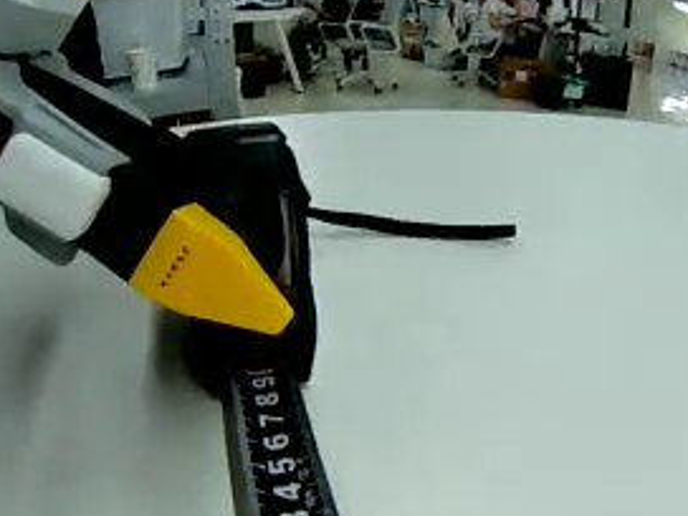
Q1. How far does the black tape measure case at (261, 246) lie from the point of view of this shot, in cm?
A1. 17.7 cm.

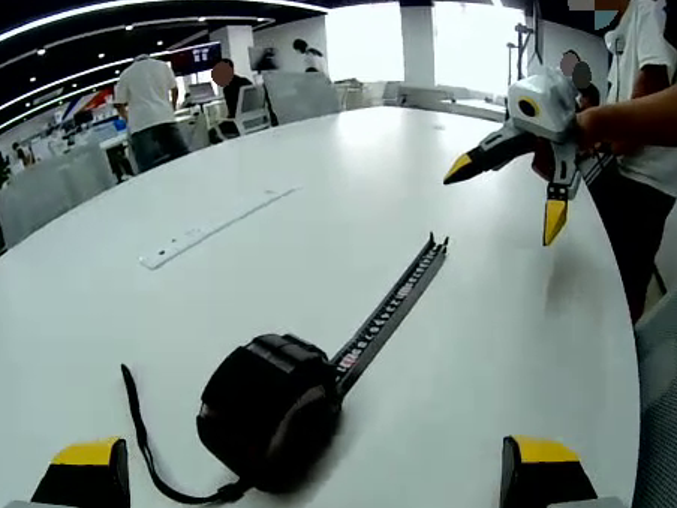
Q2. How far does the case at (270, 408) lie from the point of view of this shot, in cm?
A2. 13.3 cm.

